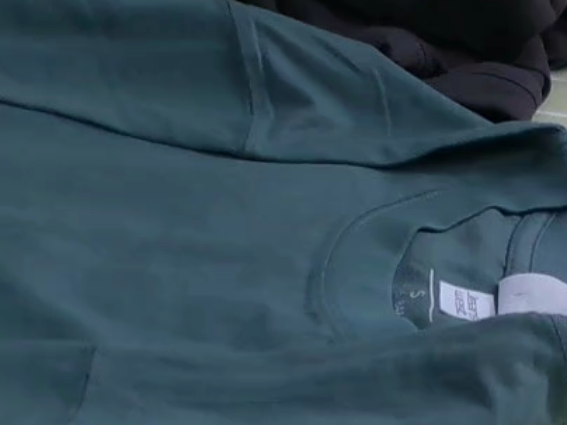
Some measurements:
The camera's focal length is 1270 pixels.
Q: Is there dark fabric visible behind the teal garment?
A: Yes, there is.
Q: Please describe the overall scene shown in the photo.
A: A teal garment with a round neckline is spread out and fills most of the view, with its neck opening towards the right. Inside the neckline are a printed marking and a small white label, and a pale rounded object lies beside the label. Dark, crumpled fabric is visible at the top right, next to a small area of light-coloured surface.
Q: Checking: how far is the spot at column 347, row 333 from my camera right now? Give it in centimetres. Answer in JSON.
A: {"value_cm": 39}
Q: Please compare the spot at column 403, row 38 and the spot at column 301, row 192 and say which is nearer to the camera. Answer in JSON.
A: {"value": "spot at column 301, row 192"}
Q: Is the distance from the camera to the spot at column 430, row 392 smaller than the distance from the camera to the collar at column 465, row 233? Answer in JSON.
A: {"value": true}
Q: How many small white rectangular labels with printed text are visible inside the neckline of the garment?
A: One label.
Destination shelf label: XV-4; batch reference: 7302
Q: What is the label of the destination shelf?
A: XV-4
